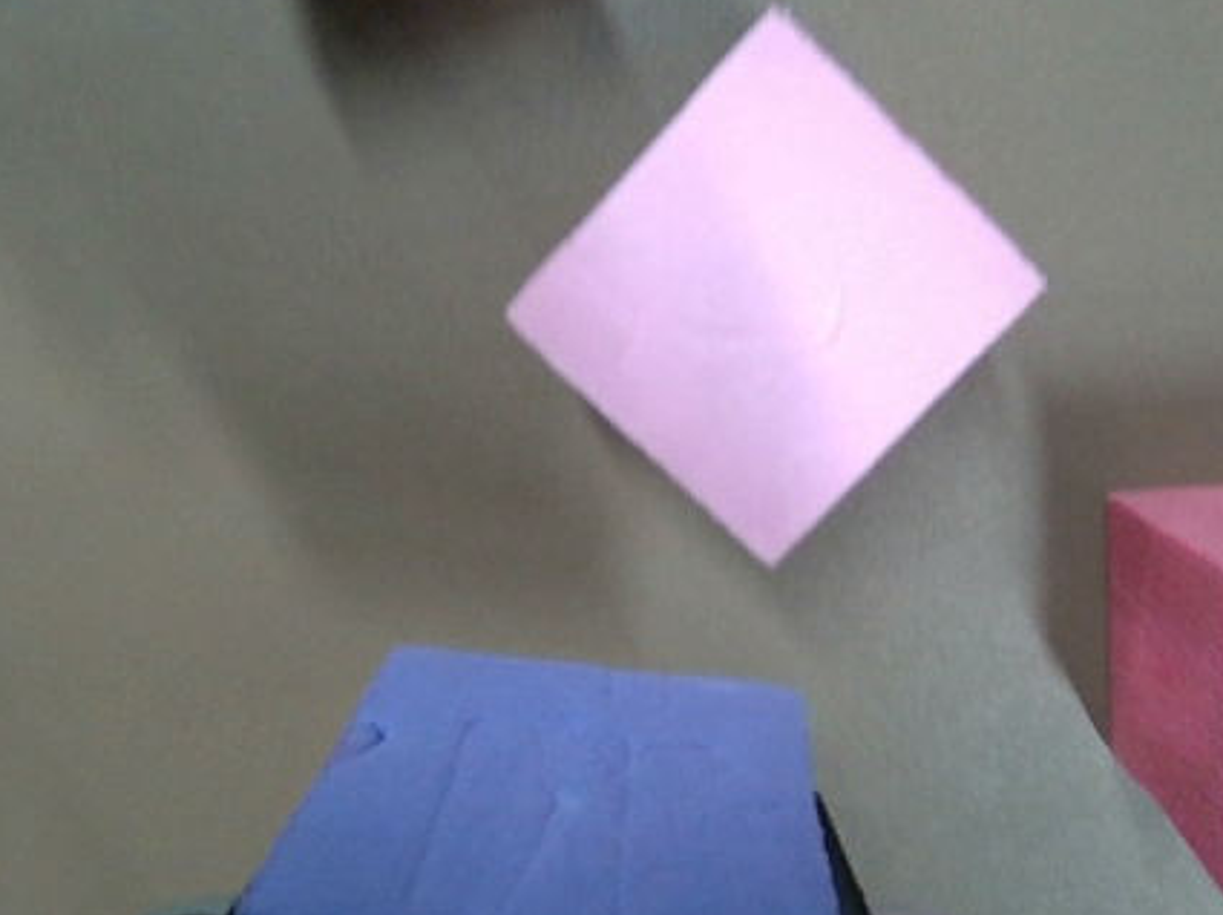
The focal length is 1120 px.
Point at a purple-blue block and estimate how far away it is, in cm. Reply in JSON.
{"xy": [539, 907], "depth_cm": 11.0}
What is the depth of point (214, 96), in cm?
23.1
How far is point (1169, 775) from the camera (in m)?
0.213
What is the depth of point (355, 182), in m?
0.233
